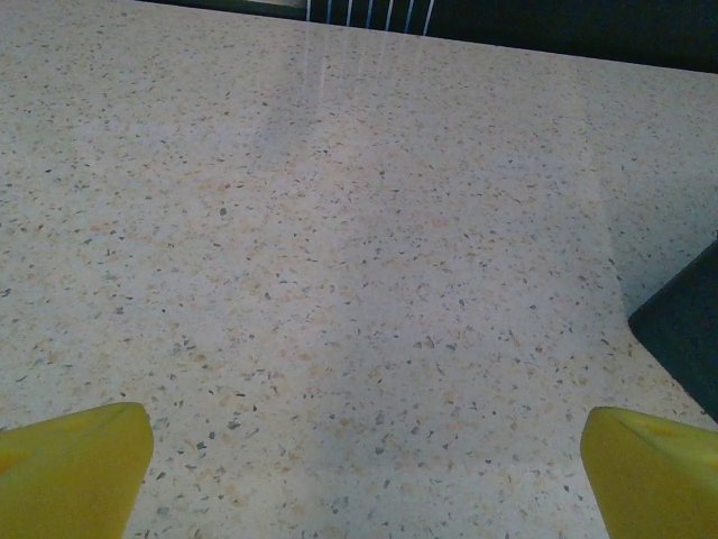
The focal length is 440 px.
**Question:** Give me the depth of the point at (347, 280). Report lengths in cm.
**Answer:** About 20.6 cm.

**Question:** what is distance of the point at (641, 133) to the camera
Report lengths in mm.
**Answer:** About 342 mm.

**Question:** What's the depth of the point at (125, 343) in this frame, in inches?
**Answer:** About 6.7 in.

